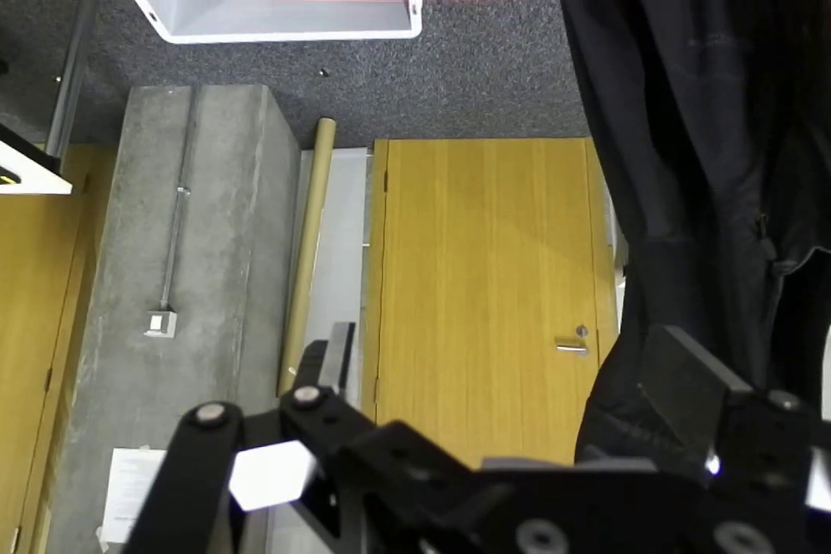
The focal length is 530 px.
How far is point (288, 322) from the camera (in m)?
2.32
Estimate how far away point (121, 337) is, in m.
1.90
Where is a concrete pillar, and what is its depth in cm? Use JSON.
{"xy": [218, 231], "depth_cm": 198.0}
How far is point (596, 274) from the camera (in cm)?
228.6
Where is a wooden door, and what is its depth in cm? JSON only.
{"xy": [487, 270], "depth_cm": 232.0}
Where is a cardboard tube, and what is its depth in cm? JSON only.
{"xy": [307, 245], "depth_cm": 231.8}
